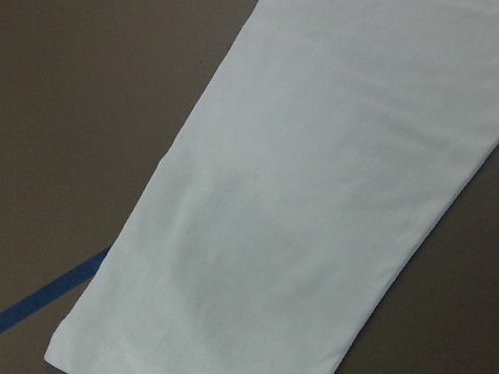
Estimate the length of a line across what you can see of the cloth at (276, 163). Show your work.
Actual size ≈ 15.1 cm
Opposite edges: (194, 108), (412, 253)
Apparent size = √((412 − 194)² + (253 − 108)²) = 262 px
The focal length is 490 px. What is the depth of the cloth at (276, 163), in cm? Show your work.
Depth = focal length × actual size / apparent size = 490 × 15.1 / 262 = 28.2 cm
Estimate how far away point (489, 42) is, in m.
0.292
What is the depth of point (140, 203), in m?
0.274
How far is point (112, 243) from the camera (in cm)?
26.7
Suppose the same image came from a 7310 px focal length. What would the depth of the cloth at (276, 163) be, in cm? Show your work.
Depth = focal length × actual size / apparent size = 7310 × 15.1 / 262 = 421.3 cm
